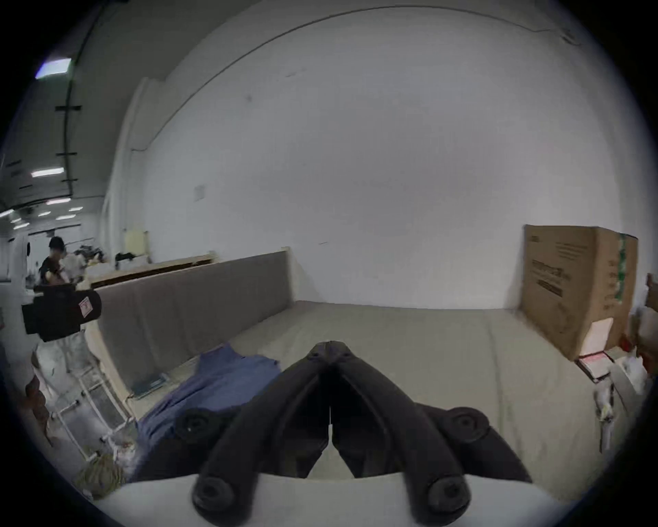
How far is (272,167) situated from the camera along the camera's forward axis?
4.227 ft

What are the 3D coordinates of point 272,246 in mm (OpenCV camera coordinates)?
(-411, -128, 1386)

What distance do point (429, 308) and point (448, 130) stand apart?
1.05m

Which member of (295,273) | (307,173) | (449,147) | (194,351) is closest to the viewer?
(194,351)

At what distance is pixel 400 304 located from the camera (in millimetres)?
1090

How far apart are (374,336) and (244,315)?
2.078ft

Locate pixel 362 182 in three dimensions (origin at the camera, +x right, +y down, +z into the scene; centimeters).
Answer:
(19.4, -48.0, 106.8)

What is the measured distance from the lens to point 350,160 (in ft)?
3.52

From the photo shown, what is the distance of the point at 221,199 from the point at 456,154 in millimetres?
1832

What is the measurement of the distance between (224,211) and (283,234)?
709 mm

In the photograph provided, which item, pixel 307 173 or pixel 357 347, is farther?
pixel 307 173

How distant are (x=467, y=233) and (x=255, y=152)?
1596 millimetres

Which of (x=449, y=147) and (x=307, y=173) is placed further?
(x=307, y=173)

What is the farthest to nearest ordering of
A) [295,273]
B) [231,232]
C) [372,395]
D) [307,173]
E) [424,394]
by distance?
[231,232] → [295,273] → [307,173] → [424,394] → [372,395]

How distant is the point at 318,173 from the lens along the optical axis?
1163 mm

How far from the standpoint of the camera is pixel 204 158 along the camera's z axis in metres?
1.59

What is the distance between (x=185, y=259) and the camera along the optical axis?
1.35 metres

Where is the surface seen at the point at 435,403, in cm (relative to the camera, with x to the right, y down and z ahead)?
(27.9, 36.7, 37.7)

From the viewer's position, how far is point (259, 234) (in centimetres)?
142.3

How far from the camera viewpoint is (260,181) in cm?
134.8

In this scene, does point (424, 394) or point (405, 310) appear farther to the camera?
point (405, 310)

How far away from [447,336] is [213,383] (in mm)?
911

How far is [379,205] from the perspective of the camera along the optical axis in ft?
3.46
